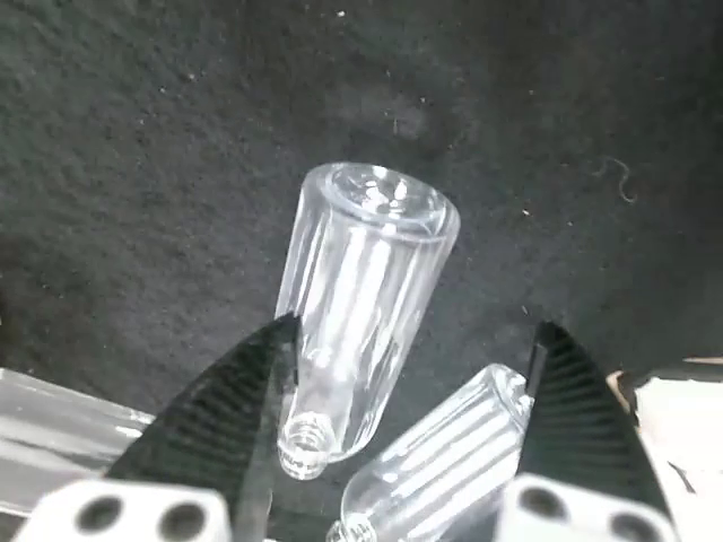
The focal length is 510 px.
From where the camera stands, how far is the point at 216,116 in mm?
142

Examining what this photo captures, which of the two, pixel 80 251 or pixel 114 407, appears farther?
pixel 114 407

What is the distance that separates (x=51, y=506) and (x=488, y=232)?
0.439ft

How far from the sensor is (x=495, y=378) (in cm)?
19.0

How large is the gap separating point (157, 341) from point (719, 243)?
0.196 metres

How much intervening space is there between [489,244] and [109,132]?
11.9 centimetres

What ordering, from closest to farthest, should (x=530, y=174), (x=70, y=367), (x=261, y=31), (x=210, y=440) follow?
(x=210, y=440)
(x=261, y=31)
(x=530, y=174)
(x=70, y=367)

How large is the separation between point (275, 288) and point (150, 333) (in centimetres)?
4.9

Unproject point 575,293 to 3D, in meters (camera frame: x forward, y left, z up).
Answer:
(0.179, -0.077, -0.010)

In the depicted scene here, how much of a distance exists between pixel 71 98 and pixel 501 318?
5.96 inches

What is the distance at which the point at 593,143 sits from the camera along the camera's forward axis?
150 millimetres

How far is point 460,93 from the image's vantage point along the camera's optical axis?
0.463ft

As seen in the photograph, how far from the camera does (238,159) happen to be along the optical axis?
0.149 meters

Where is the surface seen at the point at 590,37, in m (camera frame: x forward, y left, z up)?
(0.135, -0.062, 0.060)

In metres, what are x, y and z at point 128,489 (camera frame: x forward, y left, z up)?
(0.078, 0.035, -0.034)

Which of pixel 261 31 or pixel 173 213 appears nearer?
pixel 261 31

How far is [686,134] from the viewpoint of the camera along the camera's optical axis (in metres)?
0.150

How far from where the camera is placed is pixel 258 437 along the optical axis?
0.094m

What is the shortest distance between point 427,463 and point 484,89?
0.143 metres

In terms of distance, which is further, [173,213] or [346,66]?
[173,213]

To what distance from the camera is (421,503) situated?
0.208m

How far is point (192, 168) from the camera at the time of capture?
0.494ft

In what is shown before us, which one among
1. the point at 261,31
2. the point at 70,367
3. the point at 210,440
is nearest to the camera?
the point at 210,440
